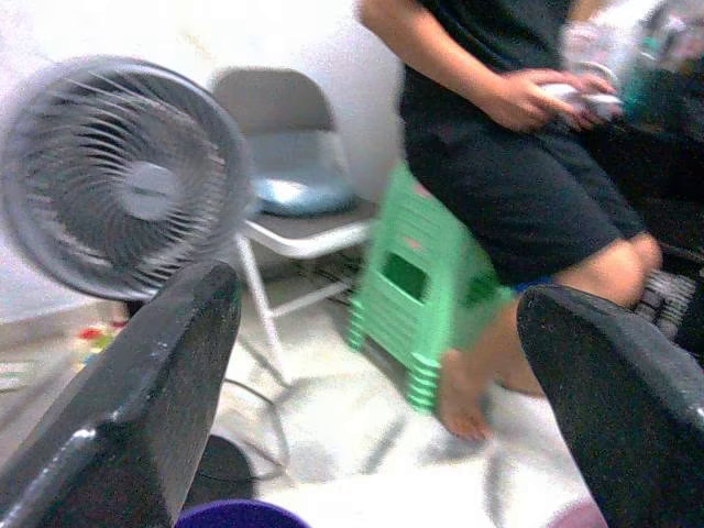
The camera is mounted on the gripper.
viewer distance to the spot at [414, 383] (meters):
1.069
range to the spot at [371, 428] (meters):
1.018
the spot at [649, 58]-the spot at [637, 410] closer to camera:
spot at [637, 410]
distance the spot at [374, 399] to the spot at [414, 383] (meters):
0.108
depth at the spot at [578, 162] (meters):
0.901
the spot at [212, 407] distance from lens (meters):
0.088
